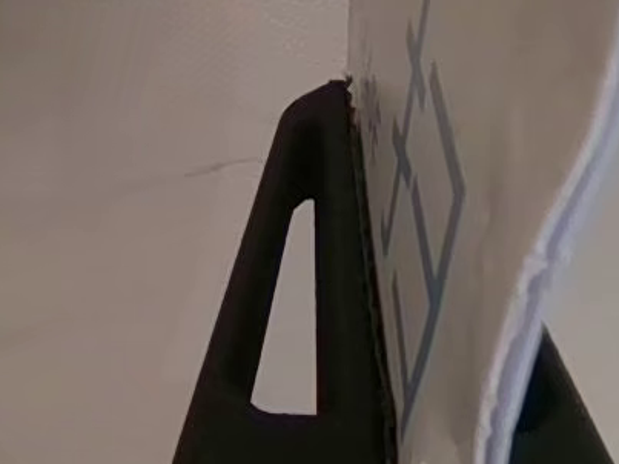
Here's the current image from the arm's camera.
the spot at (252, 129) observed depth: 8.3 inches.
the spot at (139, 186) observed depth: 9.2 inches.
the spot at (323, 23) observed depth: 7.3 inches.
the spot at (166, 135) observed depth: 8.6 inches.
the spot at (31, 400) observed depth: 13.3 inches.
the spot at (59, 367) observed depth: 12.4 inches.
